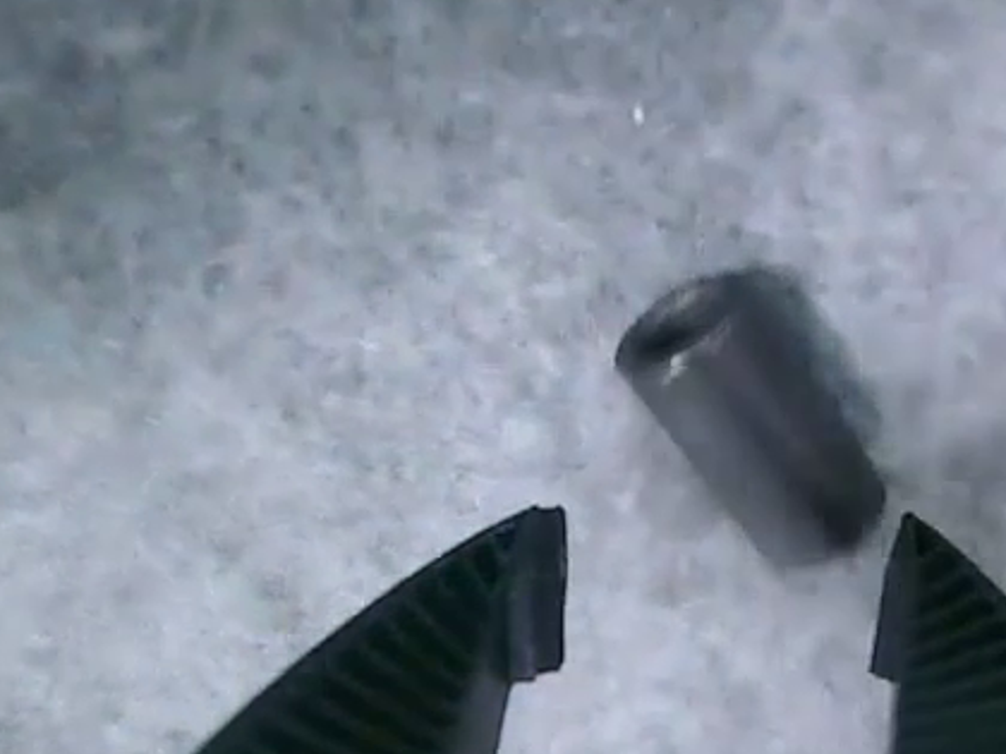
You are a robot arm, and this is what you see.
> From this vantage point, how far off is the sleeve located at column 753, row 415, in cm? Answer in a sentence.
The sleeve located at column 753, row 415 has a depth from the camera of 12 cm.
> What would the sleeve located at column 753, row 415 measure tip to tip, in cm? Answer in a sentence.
In real life, the sleeve located at column 753, row 415 is about 4 cm long.
